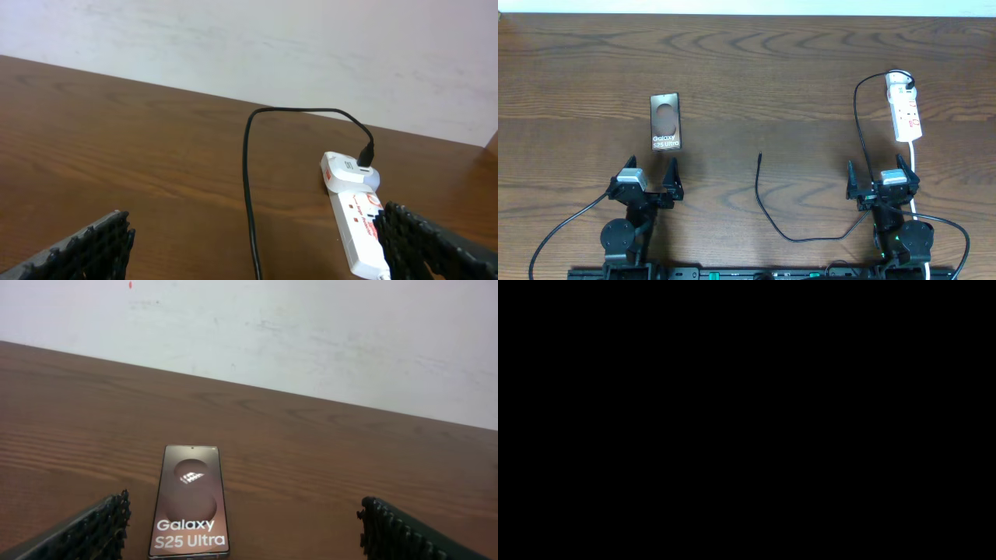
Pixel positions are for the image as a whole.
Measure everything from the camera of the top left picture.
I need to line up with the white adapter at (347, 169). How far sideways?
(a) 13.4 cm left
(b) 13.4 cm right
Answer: b
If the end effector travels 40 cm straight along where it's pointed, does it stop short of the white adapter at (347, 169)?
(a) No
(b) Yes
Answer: a
